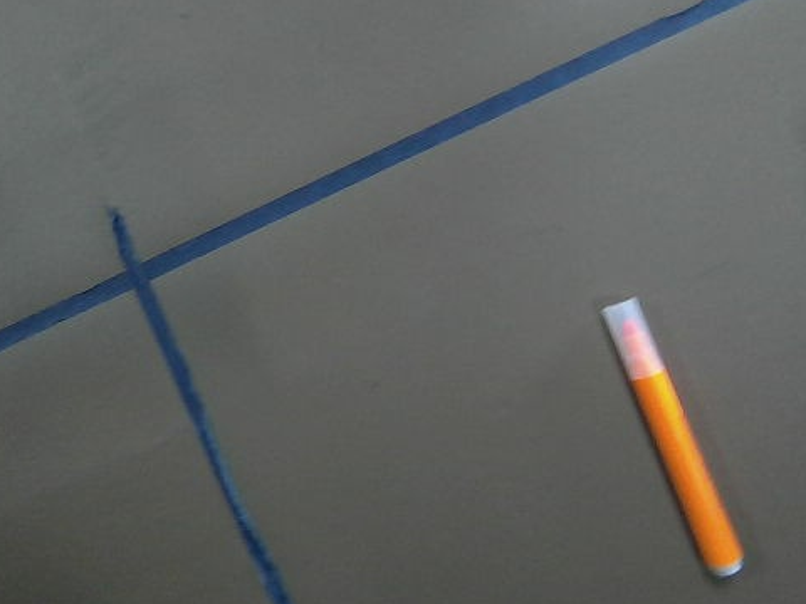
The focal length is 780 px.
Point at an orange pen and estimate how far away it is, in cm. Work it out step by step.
Position in the image: (657, 396)
Endpoints: (618, 303), (731, 575)
Size in pixels = √((731 − 618)² + (575 − 303)²) = 295 px
True size ≈ 13.4 cm
Depth = focal length × true size / size in pixels = 780 × 13.4 / 295 = 35.4 cm
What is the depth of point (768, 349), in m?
0.366
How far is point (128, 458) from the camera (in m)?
0.395
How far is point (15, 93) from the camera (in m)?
0.407
